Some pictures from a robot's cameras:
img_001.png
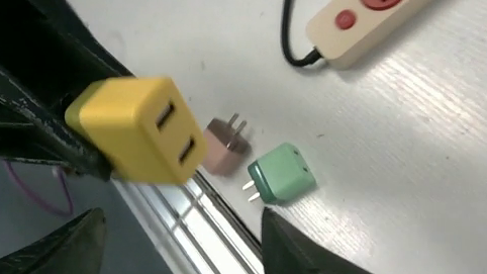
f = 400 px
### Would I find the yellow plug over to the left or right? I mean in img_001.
left

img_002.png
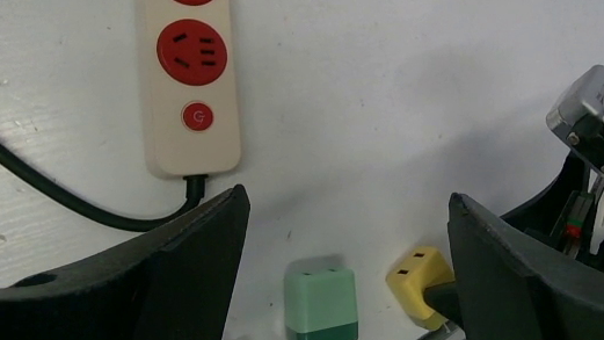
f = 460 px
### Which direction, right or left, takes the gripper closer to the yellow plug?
right

